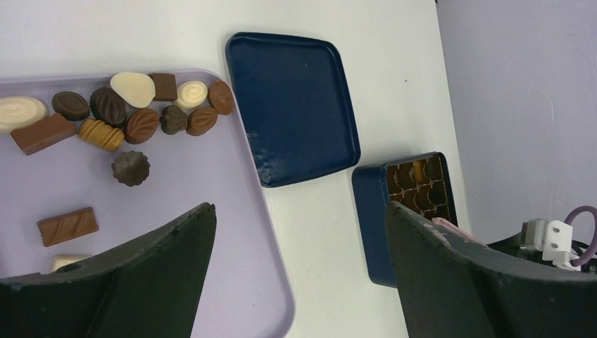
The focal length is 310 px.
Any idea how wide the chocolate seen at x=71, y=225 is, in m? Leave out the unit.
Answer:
0.02
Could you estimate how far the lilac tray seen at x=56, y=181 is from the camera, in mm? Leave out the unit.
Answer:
238
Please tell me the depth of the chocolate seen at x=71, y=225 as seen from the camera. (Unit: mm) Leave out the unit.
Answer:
231
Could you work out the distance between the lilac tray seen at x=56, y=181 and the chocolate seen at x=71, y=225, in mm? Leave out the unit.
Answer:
39
